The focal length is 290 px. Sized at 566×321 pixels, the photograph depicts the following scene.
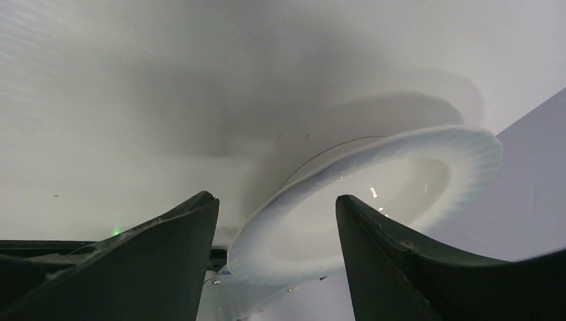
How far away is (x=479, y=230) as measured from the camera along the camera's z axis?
29.0 centimetres

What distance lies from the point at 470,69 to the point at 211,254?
254mm

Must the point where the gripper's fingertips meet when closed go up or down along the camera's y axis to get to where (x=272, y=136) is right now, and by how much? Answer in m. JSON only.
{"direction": "up", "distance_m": 0.033}

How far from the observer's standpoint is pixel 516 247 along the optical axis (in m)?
0.266

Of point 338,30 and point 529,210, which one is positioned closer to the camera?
point 338,30

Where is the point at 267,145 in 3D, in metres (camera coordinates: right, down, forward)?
(-0.008, -0.009, 0.184)

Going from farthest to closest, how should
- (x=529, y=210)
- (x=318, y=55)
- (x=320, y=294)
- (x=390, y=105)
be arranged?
(x=320, y=294) > (x=529, y=210) > (x=390, y=105) > (x=318, y=55)

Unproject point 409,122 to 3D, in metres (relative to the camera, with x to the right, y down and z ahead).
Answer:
(0.095, -0.027, 0.212)

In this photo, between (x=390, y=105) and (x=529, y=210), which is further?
(x=529, y=210)

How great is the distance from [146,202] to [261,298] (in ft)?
1.225

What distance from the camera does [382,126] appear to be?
20.3cm

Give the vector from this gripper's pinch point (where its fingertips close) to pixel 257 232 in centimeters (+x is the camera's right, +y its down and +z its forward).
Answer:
(-1.3, 2.9, 3.9)

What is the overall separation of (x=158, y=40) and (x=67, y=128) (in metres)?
0.061

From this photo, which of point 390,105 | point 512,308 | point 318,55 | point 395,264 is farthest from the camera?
point 390,105

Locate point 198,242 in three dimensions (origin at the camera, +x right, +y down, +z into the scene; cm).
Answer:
(-3.2, 3.3, 11.3)

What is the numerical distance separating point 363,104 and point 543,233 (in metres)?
0.222

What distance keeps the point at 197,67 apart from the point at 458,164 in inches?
7.06

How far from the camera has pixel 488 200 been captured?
0.944 ft

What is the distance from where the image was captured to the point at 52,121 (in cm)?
12.5

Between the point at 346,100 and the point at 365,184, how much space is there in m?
0.087

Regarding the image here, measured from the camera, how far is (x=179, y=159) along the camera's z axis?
0.557 ft

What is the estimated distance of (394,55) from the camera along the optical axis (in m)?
0.155

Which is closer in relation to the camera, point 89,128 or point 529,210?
point 89,128

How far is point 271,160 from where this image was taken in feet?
0.650

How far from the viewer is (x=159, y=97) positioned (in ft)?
0.438

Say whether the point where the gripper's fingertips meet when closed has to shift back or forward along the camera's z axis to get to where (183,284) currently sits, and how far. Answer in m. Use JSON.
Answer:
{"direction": "back", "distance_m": 0.052}

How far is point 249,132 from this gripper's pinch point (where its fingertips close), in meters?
0.043
